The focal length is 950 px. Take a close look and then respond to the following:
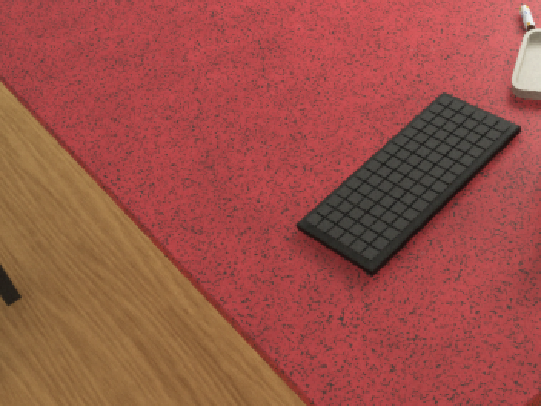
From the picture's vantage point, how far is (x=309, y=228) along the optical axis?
1.202 m

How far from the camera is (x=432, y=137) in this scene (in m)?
1.266

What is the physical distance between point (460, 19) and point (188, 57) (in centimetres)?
43.4

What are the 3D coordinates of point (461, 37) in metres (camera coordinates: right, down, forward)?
(0.289, -0.249, 1.418)

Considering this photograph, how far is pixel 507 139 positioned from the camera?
1.239 m

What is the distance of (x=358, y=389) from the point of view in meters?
1.046

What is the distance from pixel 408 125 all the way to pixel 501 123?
126 millimetres

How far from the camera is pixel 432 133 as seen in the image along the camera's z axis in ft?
4.160

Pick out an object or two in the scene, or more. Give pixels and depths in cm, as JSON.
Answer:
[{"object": "keyboard", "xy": [408, 182], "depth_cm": 121.6}]

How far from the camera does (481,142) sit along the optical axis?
123.7 cm

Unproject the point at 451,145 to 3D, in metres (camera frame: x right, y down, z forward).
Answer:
(0.238, -0.076, 1.246)

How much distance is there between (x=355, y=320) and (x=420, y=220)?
0.514 ft

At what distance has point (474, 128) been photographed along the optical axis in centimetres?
126.1

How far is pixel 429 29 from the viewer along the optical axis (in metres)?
1.447
